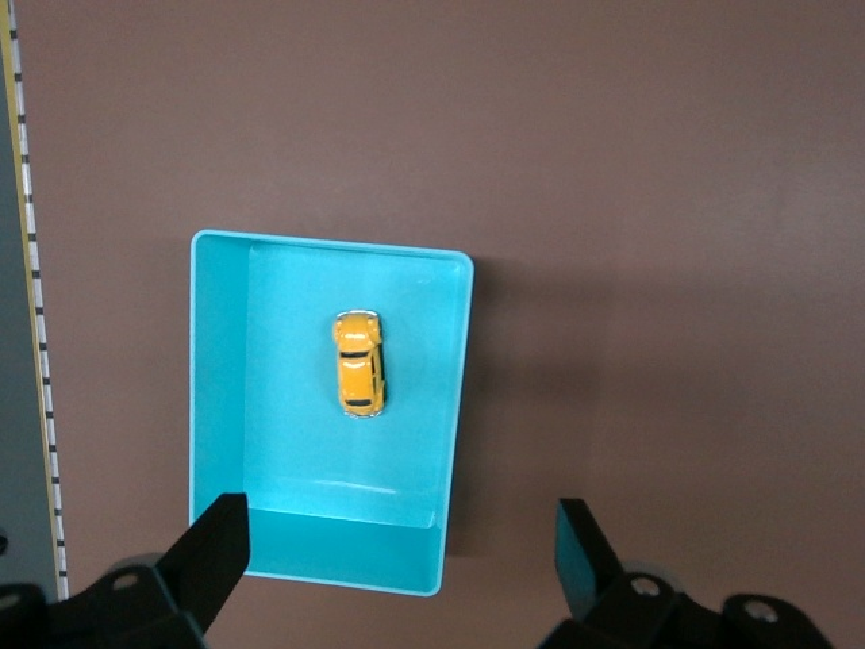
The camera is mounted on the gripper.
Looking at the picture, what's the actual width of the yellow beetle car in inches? Around 1.7 inches across.
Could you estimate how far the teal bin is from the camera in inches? I'd say 23.0 inches.
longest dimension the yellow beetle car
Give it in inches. That's around 4.2 inches.
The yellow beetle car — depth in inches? I'd say 20.8 inches.
